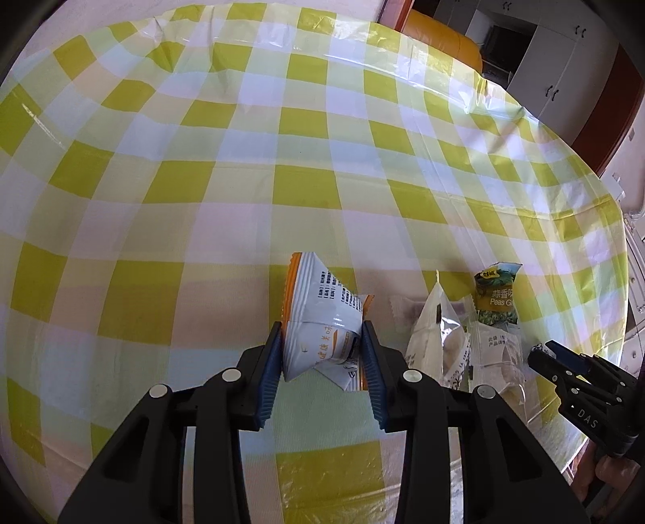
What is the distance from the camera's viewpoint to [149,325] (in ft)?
0.383

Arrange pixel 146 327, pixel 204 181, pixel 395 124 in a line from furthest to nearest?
pixel 395 124
pixel 204 181
pixel 146 327

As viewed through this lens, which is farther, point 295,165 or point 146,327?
point 295,165

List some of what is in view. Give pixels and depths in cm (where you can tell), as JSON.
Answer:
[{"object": "orange chair", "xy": [439, 36]}, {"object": "checked tablecloth", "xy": [282, 161], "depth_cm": 21.8}, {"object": "white-and-orange snack packet", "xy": [319, 298], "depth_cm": 11.2}]

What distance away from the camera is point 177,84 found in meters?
0.211

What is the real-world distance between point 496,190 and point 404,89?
0.215 meters

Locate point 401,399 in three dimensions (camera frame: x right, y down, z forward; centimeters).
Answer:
(2.4, 4.1, 6.8)

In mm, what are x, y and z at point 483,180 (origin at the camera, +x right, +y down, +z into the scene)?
(238, -130, 296)

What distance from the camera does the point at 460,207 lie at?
0.820ft

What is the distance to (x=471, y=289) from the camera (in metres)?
0.186

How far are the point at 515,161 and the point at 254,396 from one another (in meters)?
0.505

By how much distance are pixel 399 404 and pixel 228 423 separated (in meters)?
0.050

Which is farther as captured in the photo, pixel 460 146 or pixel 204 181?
pixel 460 146

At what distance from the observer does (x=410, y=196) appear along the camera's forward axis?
0.771ft

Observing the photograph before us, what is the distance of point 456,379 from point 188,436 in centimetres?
14.7

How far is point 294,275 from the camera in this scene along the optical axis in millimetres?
116

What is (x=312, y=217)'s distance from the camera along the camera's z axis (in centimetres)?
18.8

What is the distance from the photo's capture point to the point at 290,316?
106 millimetres
